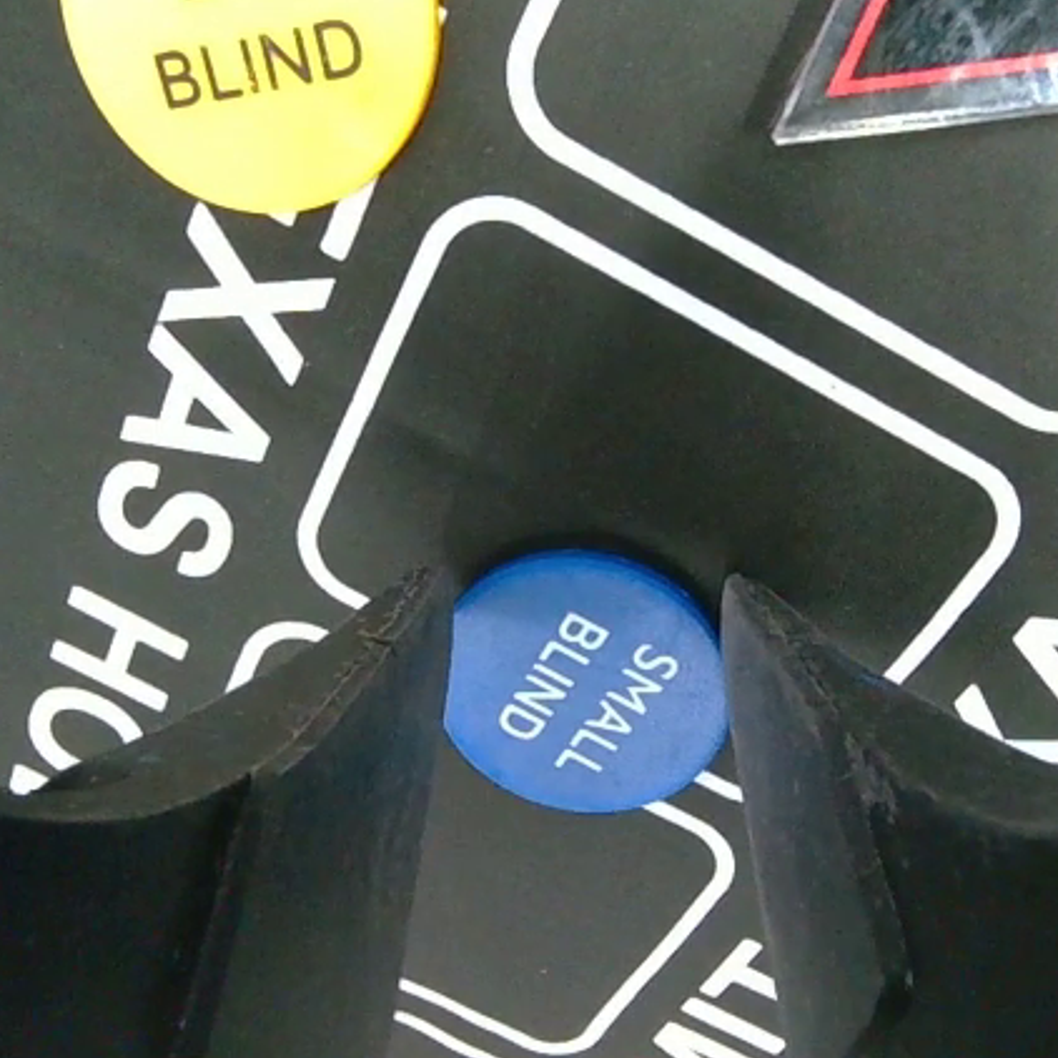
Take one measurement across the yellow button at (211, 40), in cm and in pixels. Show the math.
Physical span: about 4.9 cm
Edge pixels: (68, 40), (437, 40)
Apparent span = 437 - 68 = 369 px
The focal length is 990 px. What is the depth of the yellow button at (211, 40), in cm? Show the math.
Depth = focal length * physical span / apparent span = 990 * 4.9 / 369 = 13.1 cm
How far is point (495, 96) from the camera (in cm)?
12.6
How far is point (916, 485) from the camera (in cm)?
14.0
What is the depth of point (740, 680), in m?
0.132
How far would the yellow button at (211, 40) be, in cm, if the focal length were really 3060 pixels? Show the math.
Depth = focal length * physical span / apparent span = 3060 * 4.9 / 369 = 40.6 cm
